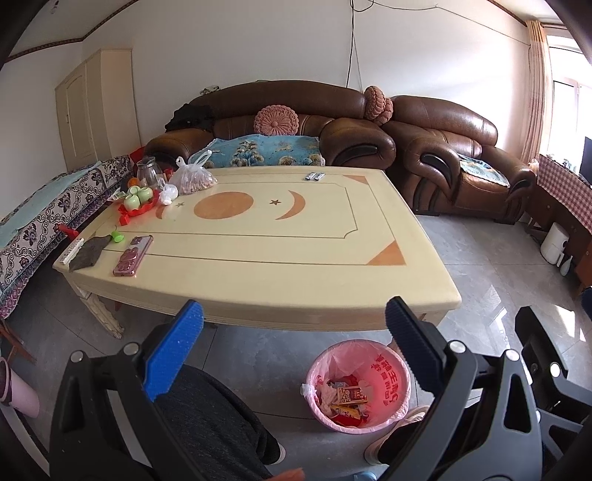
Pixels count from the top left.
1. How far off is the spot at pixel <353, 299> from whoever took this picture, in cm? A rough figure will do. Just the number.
42
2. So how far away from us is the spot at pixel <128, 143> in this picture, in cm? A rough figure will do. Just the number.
209
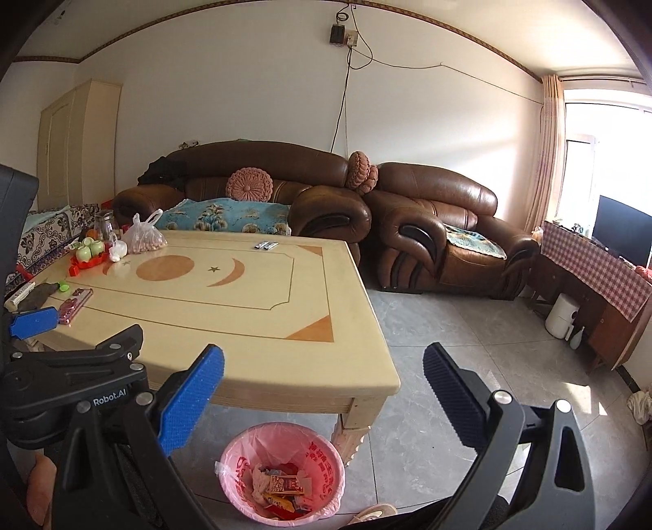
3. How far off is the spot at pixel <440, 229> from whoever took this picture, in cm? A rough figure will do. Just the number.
149
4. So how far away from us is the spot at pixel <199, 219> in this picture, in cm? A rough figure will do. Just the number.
141
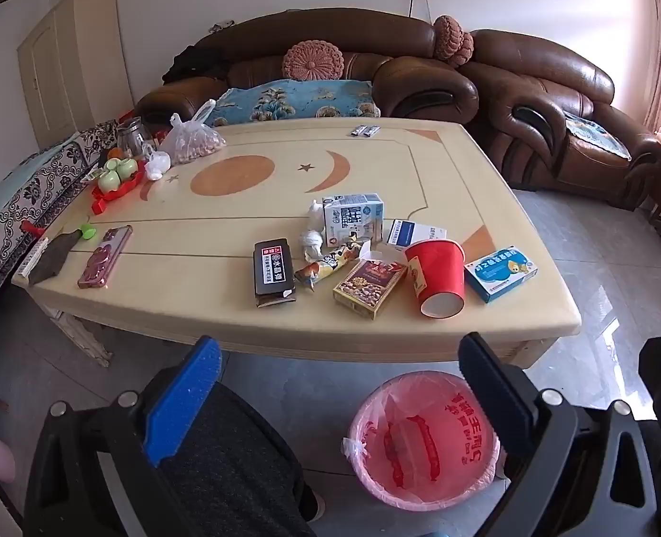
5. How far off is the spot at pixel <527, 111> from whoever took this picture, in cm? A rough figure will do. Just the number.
103
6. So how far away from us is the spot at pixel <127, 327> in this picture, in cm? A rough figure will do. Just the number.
40
